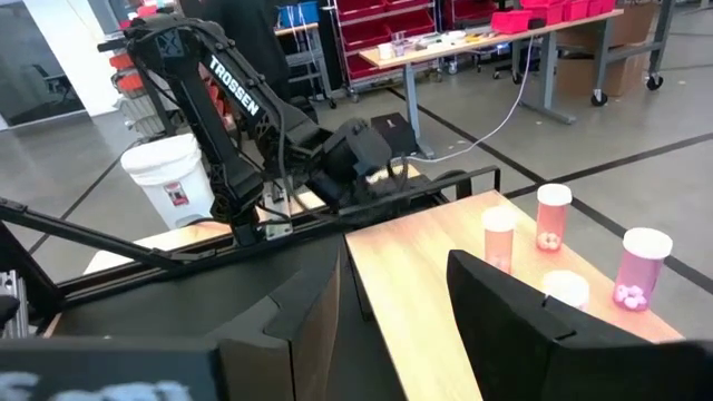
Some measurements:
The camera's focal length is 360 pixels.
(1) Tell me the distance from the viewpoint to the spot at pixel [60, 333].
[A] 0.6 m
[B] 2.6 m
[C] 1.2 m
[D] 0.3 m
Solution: [A] 0.6 m
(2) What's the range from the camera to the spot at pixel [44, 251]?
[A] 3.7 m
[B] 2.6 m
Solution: [B] 2.6 m
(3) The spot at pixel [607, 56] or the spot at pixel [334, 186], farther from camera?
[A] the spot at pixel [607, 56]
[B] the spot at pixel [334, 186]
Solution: [A] the spot at pixel [607, 56]
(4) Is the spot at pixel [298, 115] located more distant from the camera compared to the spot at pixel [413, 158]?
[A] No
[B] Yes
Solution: [A] No
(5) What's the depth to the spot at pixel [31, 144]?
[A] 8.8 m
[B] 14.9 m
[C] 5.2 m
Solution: [C] 5.2 m
